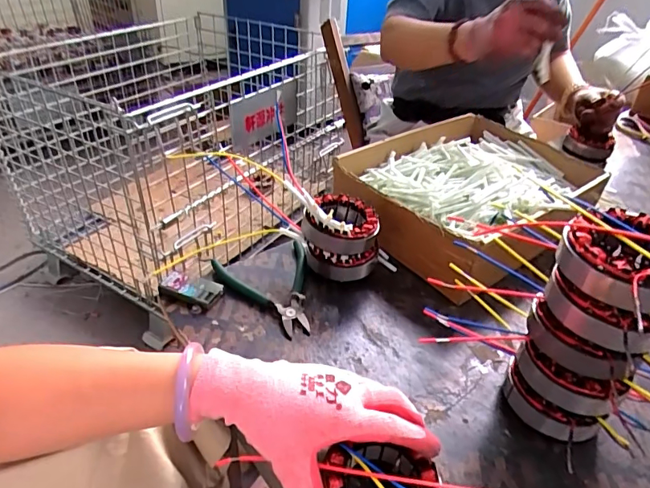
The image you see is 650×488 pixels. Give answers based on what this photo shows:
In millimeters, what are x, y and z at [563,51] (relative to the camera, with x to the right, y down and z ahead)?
(524, -421, 1021)

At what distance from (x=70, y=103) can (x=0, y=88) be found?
0.21 meters

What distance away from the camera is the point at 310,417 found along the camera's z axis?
0.32 metres

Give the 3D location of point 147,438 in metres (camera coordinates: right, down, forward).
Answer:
(-0.150, 0.164, 0.392)

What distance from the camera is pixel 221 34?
161.9 centimetres

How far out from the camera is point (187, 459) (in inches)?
18.76

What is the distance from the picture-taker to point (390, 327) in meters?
0.51

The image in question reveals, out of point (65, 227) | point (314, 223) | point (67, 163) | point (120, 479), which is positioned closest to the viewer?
point (120, 479)

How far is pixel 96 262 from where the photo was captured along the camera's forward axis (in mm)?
1205

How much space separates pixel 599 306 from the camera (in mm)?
325

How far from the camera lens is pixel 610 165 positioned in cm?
86.5

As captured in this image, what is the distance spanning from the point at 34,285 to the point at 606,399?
1.47m

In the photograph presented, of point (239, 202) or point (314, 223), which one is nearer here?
point (314, 223)

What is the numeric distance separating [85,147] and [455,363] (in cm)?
95.2

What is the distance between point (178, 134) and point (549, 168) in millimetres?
709

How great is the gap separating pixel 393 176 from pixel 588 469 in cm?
38.4

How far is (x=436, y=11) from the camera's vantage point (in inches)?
34.89

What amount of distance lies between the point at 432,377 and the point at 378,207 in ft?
0.69

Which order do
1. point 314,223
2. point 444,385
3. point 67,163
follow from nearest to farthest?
point 444,385 → point 314,223 → point 67,163

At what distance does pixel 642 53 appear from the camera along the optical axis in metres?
1.27

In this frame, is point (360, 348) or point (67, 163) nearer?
point (360, 348)

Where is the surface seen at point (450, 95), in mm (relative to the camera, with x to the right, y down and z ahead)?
(262, -311, 972)

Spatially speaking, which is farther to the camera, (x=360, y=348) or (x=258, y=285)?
(x=258, y=285)
